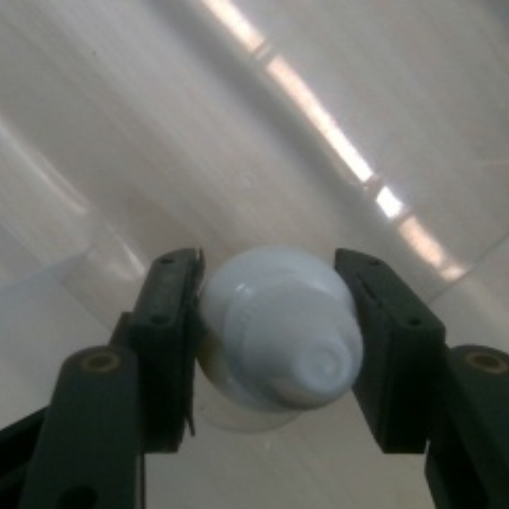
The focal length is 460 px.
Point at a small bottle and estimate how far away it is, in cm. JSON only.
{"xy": [281, 355], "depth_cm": 7.1}
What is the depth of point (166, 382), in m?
0.075
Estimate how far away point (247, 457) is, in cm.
16.9
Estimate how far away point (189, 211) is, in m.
0.152
